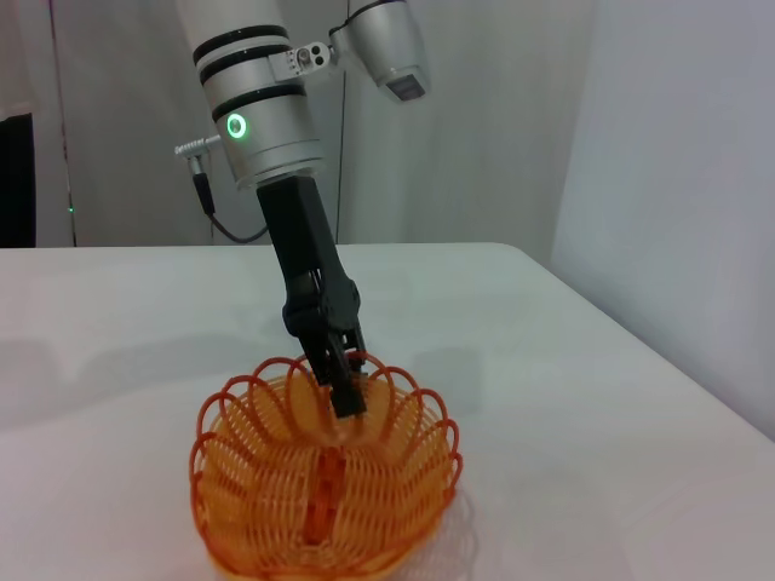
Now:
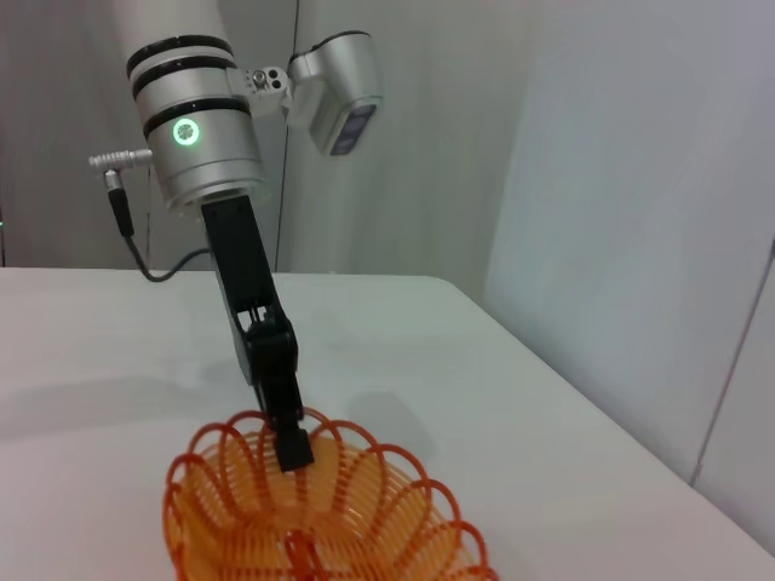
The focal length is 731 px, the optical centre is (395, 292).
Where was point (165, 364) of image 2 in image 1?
[233, 334]
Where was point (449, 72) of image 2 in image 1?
[510, 26]
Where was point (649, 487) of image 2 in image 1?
[739, 452]
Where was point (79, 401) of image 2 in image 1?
[151, 371]
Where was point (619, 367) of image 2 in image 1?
[701, 327]
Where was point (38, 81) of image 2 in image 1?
[99, 62]
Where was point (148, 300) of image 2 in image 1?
[214, 272]
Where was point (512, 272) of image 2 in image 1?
[582, 233]
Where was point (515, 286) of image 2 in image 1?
[585, 247]
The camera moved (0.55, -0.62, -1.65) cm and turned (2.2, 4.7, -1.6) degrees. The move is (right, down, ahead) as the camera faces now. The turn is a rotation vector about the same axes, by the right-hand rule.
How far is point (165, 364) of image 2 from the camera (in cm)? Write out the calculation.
Match in image 1: (233, 334)
Lens distortion: small
With the camera's turn undone = (233, 334) rotated by (-2.2, -4.7, 1.6) degrees = (167, 358)
Parallax in y = 358 − 364 = -6 px, too small to triangulate
Estimated depth ≈ 60.2 cm
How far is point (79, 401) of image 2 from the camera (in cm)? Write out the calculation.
Match in image 1: (151, 371)
Lens distortion: small
With the camera's turn undone = (151, 371) rotated by (-2.2, -4.7, 1.6) degrees = (78, 395)
Parallax in y = 395 − 401 = -6 px, too small to triangulate
Estimated depth ≈ 53.2 cm
